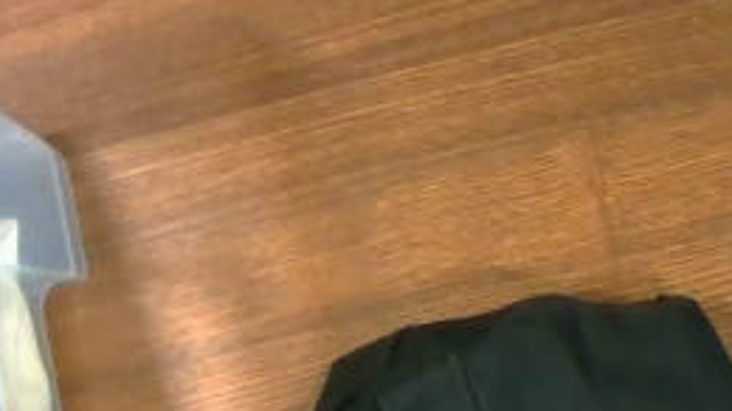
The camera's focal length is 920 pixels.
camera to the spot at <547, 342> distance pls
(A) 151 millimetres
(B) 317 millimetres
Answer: (B) 317 millimetres
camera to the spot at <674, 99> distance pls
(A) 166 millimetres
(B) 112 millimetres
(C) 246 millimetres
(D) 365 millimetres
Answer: (D) 365 millimetres
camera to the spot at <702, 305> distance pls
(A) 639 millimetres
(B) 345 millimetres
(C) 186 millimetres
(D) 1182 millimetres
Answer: (B) 345 millimetres
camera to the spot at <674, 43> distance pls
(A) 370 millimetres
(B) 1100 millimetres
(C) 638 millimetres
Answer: (A) 370 millimetres
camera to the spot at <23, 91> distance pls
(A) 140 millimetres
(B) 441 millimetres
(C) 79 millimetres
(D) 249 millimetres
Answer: (B) 441 millimetres
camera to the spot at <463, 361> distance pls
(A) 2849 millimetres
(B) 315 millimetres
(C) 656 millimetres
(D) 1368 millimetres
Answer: (B) 315 millimetres
